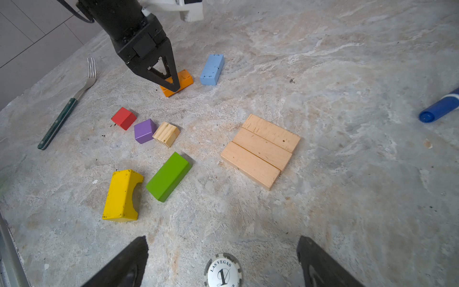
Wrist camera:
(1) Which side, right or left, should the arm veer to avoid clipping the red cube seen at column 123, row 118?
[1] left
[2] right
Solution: [2]
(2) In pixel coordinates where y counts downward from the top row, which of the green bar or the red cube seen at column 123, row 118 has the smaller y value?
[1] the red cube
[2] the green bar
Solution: [1]
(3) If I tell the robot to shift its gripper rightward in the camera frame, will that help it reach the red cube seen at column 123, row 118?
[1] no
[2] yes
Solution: [1]
